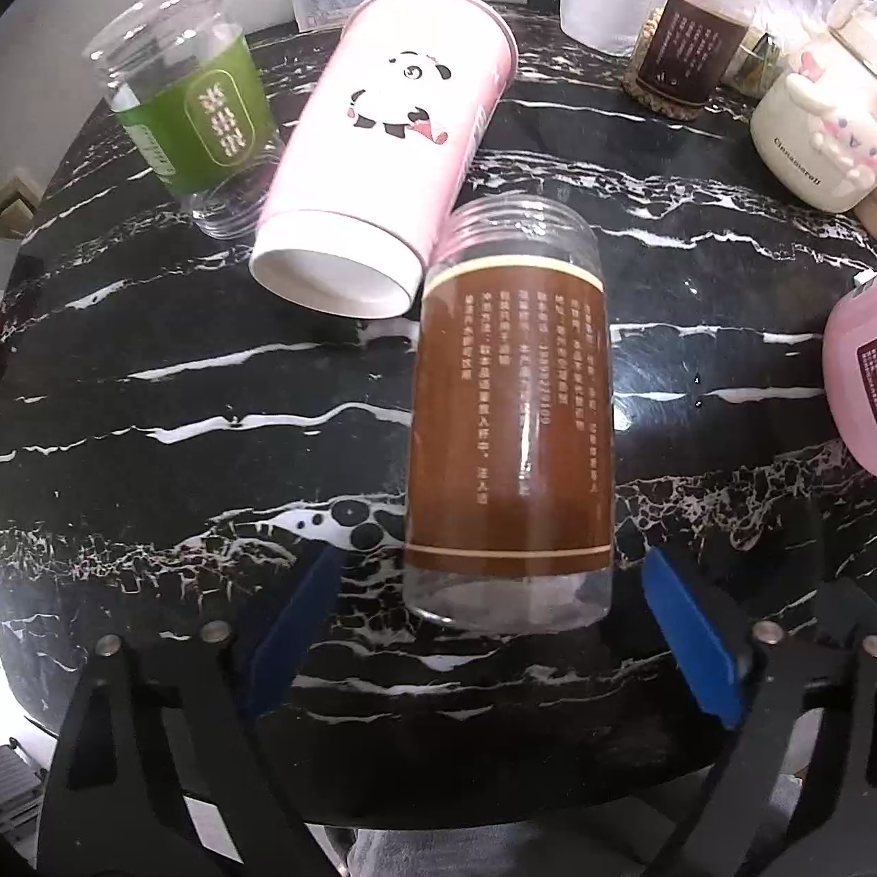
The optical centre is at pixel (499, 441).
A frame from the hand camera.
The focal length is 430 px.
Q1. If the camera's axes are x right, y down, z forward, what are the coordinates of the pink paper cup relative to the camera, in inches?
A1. (-1.3, -3.4, 4.3)

